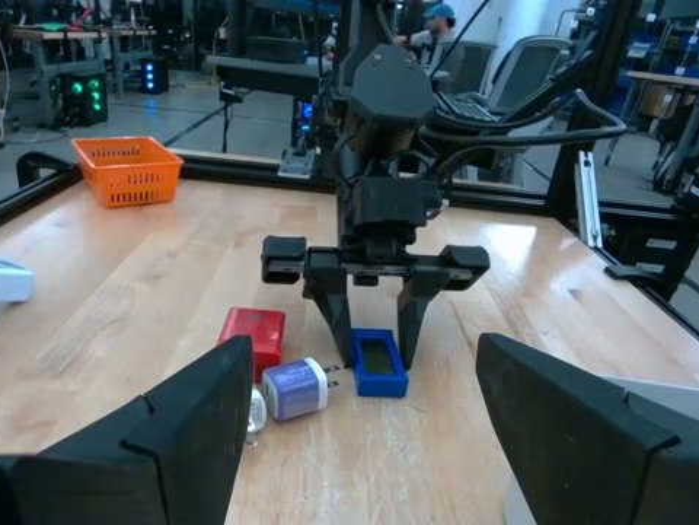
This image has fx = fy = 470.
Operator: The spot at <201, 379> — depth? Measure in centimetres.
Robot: Somewhere near 7.9 centimetres.
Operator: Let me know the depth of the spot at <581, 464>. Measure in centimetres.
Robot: The camera is 7.2 centimetres from the spot at <581, 464>.
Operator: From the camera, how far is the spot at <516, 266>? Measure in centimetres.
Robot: The camera is 58.2 centimetres from the spot at <516, 266>.
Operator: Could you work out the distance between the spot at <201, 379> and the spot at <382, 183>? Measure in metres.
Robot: roughly 0.287 metres
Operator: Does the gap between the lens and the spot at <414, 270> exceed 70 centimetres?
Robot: No.
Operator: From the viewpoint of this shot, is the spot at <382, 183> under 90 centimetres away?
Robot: Yes.
